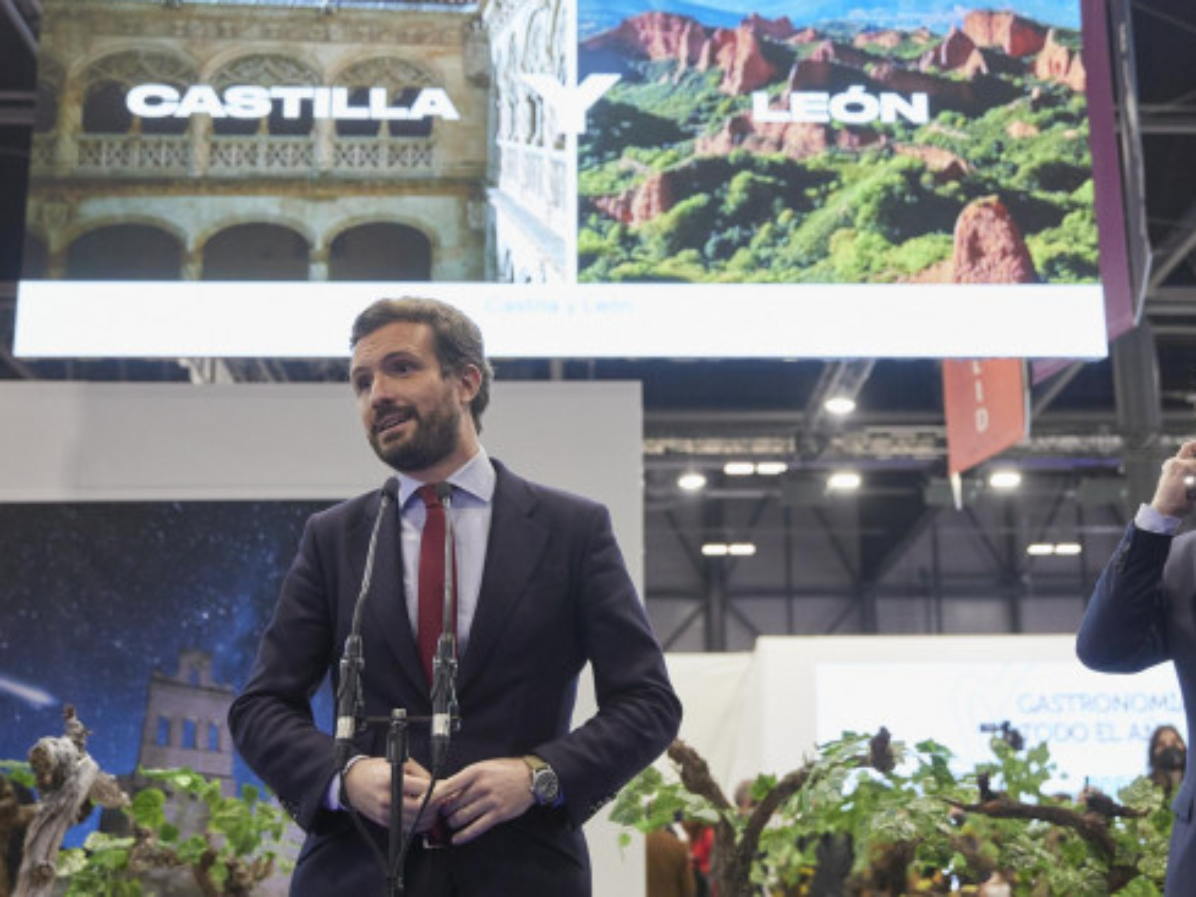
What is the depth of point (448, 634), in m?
1.922
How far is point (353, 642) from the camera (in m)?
1.959
